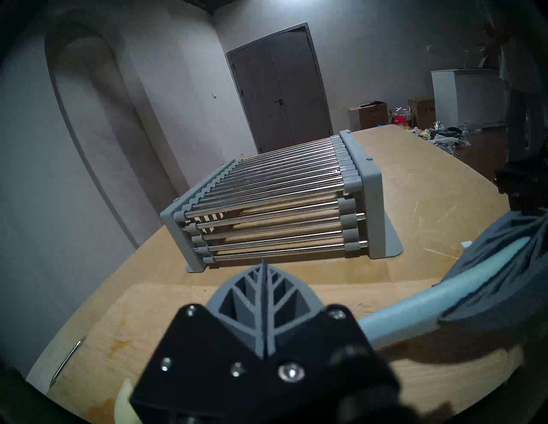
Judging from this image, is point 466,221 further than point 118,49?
No

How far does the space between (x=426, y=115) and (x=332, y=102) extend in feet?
5.20

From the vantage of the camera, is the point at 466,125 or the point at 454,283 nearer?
the point at 454,283

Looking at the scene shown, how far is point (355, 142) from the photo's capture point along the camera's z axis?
0.25 m

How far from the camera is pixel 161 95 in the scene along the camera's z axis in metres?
1.75

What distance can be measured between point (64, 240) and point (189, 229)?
1.19 m

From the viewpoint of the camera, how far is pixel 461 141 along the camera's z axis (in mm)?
2079

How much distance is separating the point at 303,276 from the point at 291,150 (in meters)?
0.21

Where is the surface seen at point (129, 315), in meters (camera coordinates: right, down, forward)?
(-0.148, 0.112, 0.199)

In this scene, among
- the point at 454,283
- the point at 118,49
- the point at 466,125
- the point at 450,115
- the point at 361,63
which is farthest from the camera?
the point at 361,63

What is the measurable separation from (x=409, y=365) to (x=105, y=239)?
148.8 cm

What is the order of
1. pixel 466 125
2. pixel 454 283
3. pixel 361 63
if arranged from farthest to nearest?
pixel 361 63, pixel 466 125, pixel 454 283

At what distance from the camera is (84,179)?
106.0 centimetres

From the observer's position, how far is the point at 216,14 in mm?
3309

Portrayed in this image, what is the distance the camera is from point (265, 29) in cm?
327.9

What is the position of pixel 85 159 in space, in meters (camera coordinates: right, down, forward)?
(-1.254, -0.353, 1.244)

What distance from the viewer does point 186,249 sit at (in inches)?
9.70

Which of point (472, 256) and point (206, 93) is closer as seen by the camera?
point (472, 256)

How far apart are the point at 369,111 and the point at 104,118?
327.1 cm

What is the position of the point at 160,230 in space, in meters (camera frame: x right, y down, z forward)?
(-0.231, 0.044, 0.433)

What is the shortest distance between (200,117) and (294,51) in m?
2.36

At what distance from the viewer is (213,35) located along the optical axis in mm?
3334

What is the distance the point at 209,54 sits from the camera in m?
3.13
